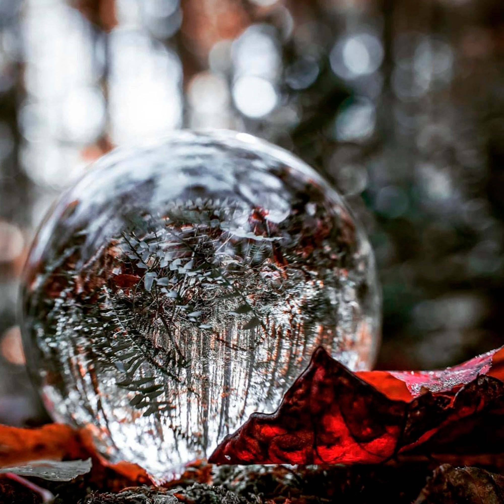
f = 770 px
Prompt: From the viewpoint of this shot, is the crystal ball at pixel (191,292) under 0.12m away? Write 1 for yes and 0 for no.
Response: 0

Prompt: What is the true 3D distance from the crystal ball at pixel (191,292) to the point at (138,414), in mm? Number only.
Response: 29

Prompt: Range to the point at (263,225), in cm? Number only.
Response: 17.4

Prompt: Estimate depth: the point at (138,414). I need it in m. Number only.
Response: 0.165

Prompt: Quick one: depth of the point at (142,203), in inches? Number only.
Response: 7.1

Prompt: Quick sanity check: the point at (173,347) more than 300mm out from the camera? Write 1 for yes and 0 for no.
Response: 0

